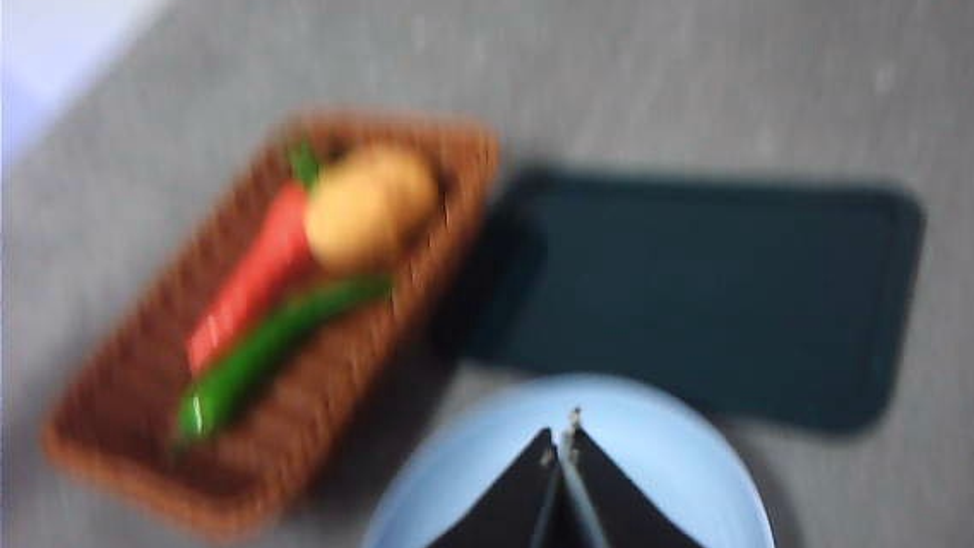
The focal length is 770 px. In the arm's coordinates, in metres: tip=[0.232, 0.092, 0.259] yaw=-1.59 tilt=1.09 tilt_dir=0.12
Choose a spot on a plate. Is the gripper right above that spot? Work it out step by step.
Plate: at (685, 475)
Spot straight below the gripper: below the picture
Gap right in the picture ≈ 0.003 m
Gap up in the picture ≈ 0.112 m
Picture right, in the arm's axes = (cos(yaw), sin(yaw)) = (cos(-1.59), sin(-1.59)) = (-0.019, -1.000)
Picture up, in the arm's axes = (-sin(yaw), cos(yaw)) = (1.000, -0.019)
Move = gap right × picture right + gap up × picture up = 0.003 × (-0.019, -1.000) + 0.112 × (1.000, -0.019) = (0.112, -0.005) m
Goal = tip + move = (0.232, 0.092) + (0.112, -0.005) = (0.344, 0.087) m
Distance to move = √(0.112² + (-0.005)²) = 0.112 m
Lined up (within 0.02 m)? 0.112 ≥ 0.02, so no
